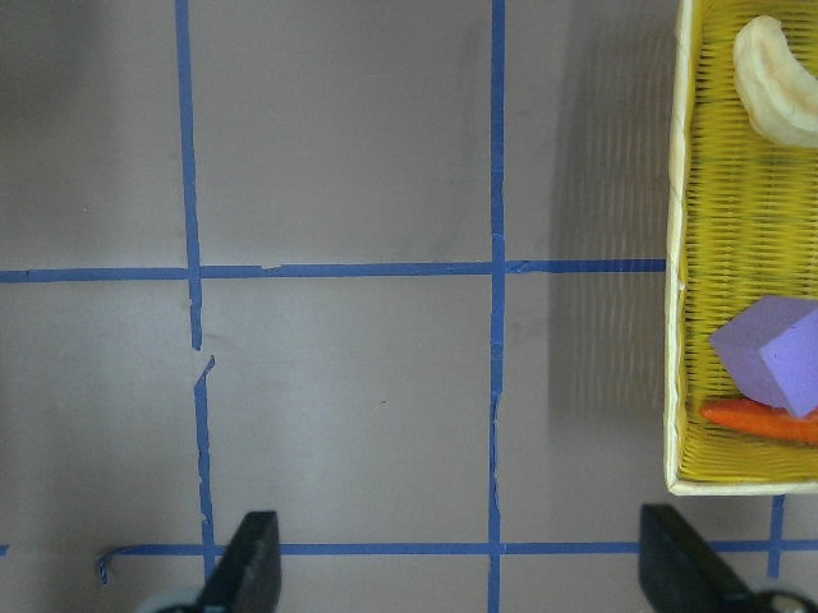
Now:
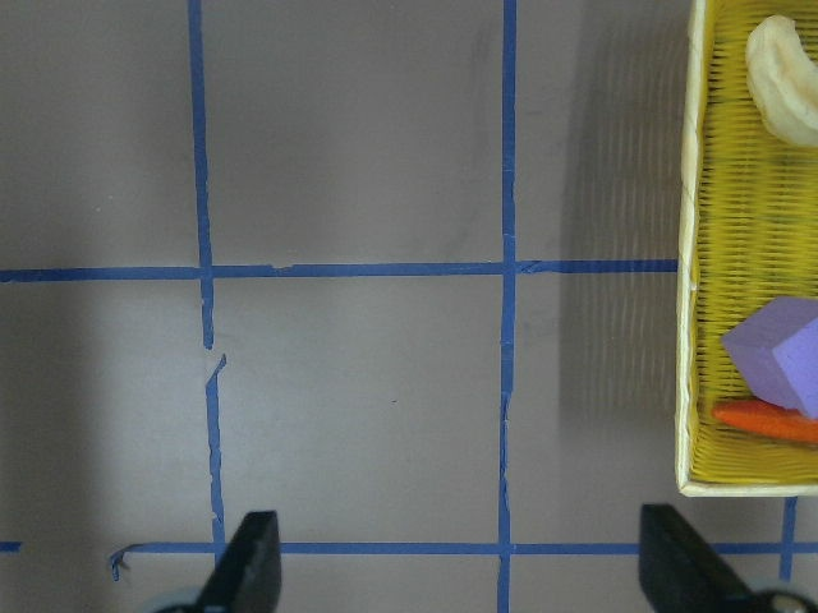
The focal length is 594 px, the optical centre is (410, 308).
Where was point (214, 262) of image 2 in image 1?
[202, 262]
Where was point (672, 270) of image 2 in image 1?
[661, 269]
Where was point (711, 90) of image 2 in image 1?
[699, 90]
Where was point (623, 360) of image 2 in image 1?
[612, 360]
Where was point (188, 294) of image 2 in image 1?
[176, 294]
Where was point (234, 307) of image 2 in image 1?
[223, 307]
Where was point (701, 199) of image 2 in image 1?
[688, 199]
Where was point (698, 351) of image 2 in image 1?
[686, 350]
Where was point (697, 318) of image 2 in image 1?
[685, 317]
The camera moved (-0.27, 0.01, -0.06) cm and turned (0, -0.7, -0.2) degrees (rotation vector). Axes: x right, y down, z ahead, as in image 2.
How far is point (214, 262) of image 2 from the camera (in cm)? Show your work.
Match in image 1: (202, 262)
Lens distortion: small
Without the rotation = (202, 262) rotated by (0, 0.7, 0.2) degrees = (210, 261)
Disparity in x = 210 - 214 = -4 px, too small to triangulate
Depth ≈ 47.8 cm
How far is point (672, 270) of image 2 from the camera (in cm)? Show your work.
Match in image 1: (661, 269)
Lens distortion: small
Without the rotation = (661, 269) rotated by (0, 0.7, 0.2) degrees = (670, 270)
Disparity in x = 670 - 672 = -2 px, too small to triangulate
Depth ≈ 46.8 cm
